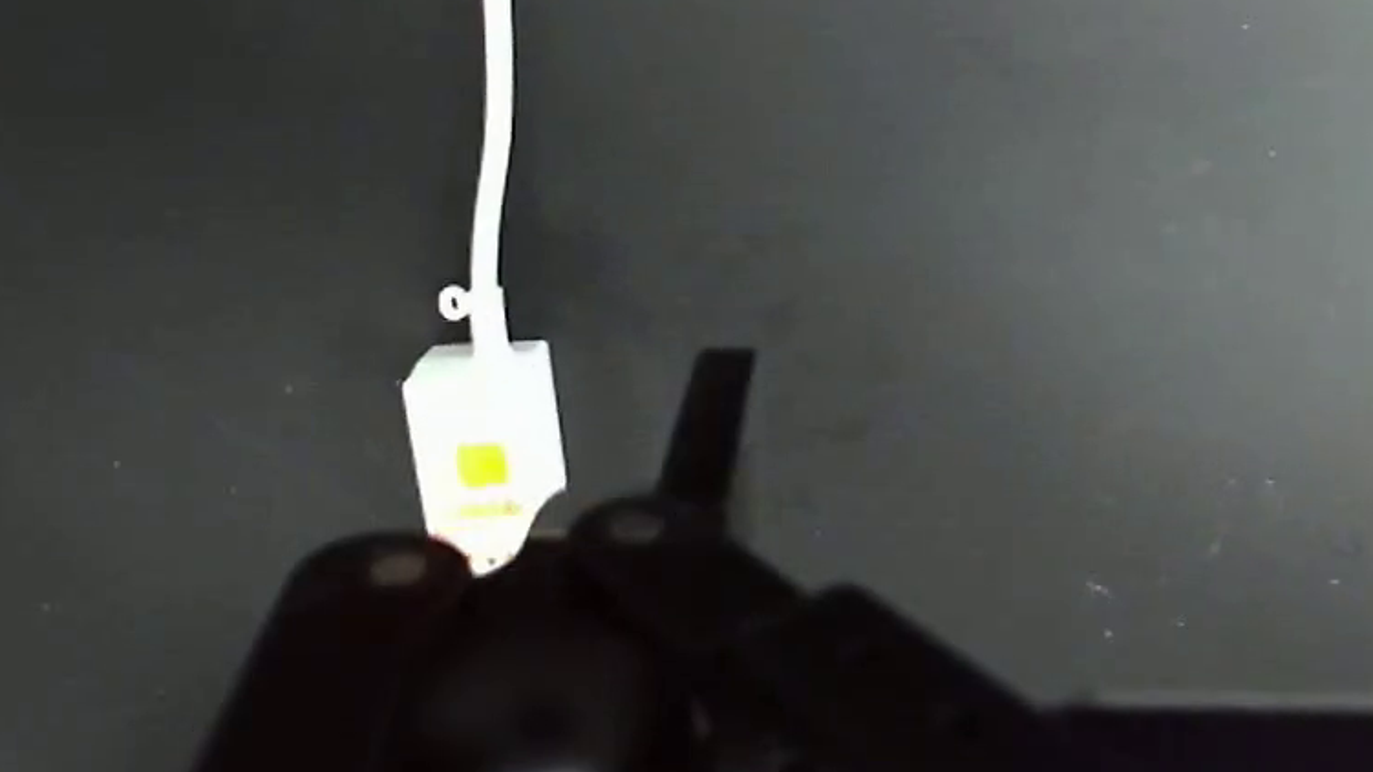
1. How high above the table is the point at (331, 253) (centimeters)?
It's 0.0 cm up.
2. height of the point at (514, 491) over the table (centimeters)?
Its height is 4.0 cm.
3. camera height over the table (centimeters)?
It's 52.0 cm up.
